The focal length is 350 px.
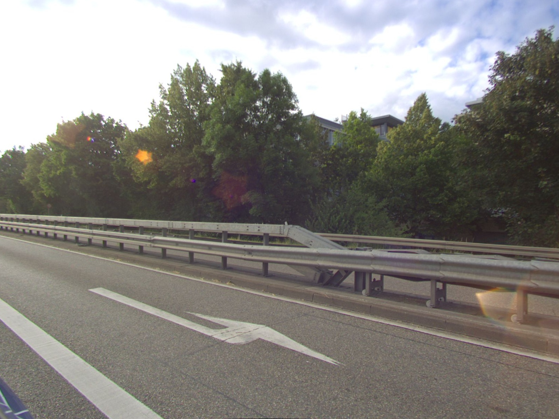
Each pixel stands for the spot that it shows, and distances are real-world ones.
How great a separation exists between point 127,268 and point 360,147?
28381mm

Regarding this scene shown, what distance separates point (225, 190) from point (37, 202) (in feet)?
150

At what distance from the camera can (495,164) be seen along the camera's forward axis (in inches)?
597

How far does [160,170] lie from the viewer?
1161 inches

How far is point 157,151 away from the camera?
27.4 meters

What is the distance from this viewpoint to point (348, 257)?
5.71 metres

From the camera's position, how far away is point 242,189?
2593cm

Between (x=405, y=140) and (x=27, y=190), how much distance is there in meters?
54.4

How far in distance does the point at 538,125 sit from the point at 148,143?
24609mm

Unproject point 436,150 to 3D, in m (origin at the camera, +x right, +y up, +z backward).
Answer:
(10.51, 3.85, -23.72)

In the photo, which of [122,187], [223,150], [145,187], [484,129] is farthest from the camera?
[122,187]

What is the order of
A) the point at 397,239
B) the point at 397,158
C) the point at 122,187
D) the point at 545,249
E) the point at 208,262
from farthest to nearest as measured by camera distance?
1. the point at 122,187
2. the point at 397,158
3. the point at 397,239
4. the point at 545,249
5. the point at 208,262

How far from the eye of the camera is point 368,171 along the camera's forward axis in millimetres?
32657

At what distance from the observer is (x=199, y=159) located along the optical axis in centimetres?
2449

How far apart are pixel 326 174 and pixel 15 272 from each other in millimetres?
27524

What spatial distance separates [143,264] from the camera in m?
9.20

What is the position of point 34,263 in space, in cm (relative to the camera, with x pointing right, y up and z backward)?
(-690, -147, -963)

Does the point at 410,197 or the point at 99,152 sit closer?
the point at 410,197

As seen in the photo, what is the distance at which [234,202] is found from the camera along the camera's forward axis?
2562cm

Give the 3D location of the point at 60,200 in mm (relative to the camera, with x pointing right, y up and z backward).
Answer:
(-31682, 1248, -49476)

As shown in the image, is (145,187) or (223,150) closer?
(223,150)

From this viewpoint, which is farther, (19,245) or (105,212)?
(105,212)

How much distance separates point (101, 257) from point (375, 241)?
10986 mm
